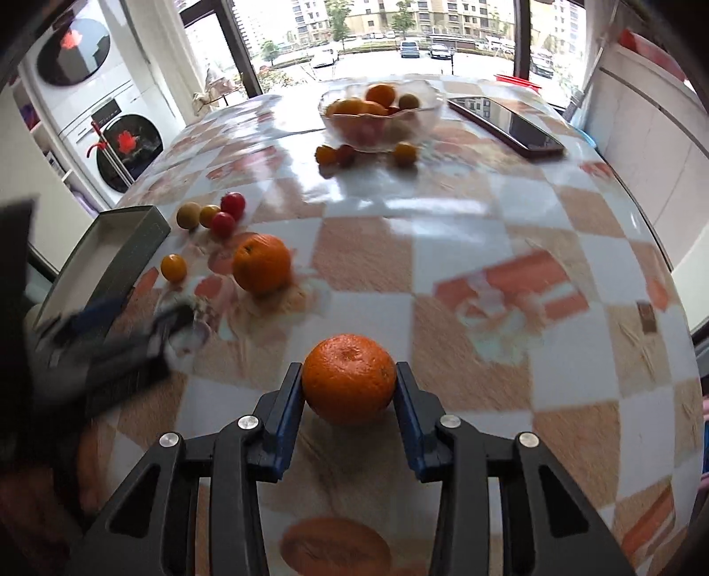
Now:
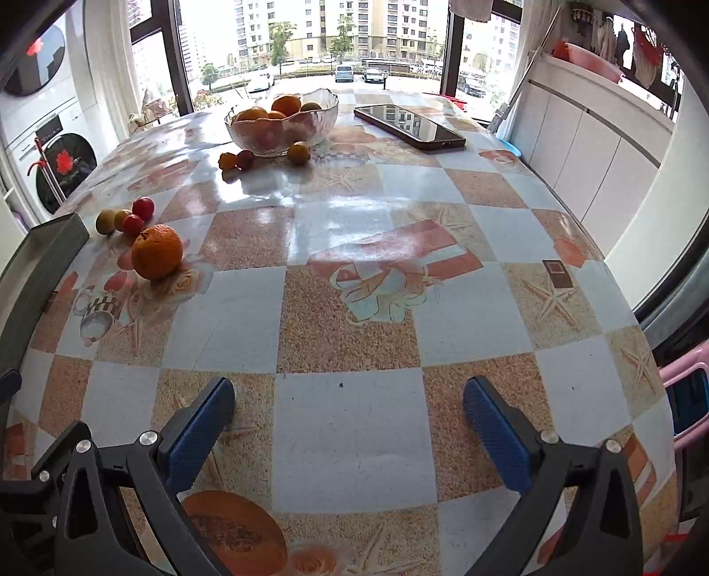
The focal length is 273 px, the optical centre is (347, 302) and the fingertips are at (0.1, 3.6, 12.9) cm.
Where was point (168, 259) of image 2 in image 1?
[277, 274]
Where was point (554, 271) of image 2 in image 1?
[644, 315]
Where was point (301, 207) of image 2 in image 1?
[419, 221]
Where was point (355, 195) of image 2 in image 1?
[472, 212]
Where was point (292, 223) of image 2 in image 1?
[411, 240]
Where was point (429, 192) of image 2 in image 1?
[541, 214]
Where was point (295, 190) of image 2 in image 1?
[406, 197]
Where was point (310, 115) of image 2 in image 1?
[417, 114]
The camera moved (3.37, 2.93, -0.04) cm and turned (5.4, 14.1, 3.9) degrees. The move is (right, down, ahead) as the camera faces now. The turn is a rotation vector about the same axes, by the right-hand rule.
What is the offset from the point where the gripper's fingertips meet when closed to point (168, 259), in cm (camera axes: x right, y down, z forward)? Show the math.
In image 1: (277, 274)
Lens distortion: too large to triangulate
Depth ~ 14.1 cm
Right of the camera ~ -11.1 cm
Down from the camera ~ -2.7 cm
Offset = (right, down, depth) - fingertips = (-11.1, -2.7, 14.1) - (0.1, 3.6, 12.9) = (-11.2, -6.3, 1.2) cm
Between the fingers? no
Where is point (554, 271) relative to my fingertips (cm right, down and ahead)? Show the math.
In image 1: (644, 315)
Lens distortion: large, but it mostly cancels out here
Without the rotation = (644, 315) rotated by (-5.4, -14.1, -3.9) degrees = (528, 322)
Parallax in y = 322 - 271 = 51 px
Pixels from centre = 322 - 302 = 20 px
Depth = (focal length * move down - pixels from centre * move ahead) / parallax = (273 * 2.93 - 20 * (-0.04)) / 51 = (799.89 - (-0.8)) / 51 = 800.69 / 51 = 15.7 cm
Right of the camera ~ 15.2 cm
Down from the camera ~ -2.3 cm
Offset = (right, down, depth) - fingertips = (15.2, -2.3, 15.7) - (0.1, 3.6, 12.9) = (15.1, -5.9, 2.8) cm
Between the fingers? no
